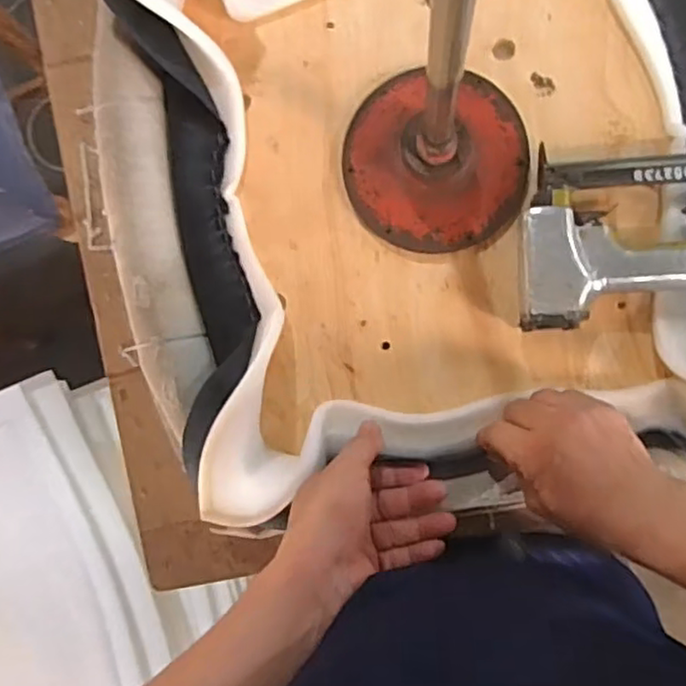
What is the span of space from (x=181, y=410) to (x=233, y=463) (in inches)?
3.04

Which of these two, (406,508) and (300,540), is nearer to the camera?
(300,540)

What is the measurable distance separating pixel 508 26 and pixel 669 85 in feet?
0.439

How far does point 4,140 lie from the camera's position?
3.459ft

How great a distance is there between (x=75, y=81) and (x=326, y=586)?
0.500 metres

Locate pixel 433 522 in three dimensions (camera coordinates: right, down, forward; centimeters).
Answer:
(6.8, 13.2, 49.0)

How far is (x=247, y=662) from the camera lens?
384 millimetres

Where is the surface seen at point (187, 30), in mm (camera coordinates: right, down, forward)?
(-118, -240, 524)

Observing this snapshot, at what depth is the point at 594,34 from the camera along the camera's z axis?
0.530 m

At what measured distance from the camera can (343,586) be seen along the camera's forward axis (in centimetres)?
42.4

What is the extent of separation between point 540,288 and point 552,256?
0.025m

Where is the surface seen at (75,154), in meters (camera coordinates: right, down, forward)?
(-0.245, -0.173, 0.632)

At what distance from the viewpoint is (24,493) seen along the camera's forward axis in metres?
1.030

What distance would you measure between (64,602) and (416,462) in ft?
2.460

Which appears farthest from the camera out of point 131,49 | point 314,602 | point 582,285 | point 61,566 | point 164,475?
point 61,566

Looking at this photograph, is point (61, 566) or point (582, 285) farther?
point (61, 566)

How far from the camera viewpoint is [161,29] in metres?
0.531

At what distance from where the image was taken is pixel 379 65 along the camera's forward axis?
55.1 cm

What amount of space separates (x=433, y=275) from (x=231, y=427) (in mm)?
201

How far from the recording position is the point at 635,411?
521mm

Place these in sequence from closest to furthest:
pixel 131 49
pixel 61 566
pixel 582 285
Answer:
pixel 582 285
pixel 131 49
pixel 61 566

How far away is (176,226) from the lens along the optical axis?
56.9cm

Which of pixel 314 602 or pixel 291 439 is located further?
pixel 291 439
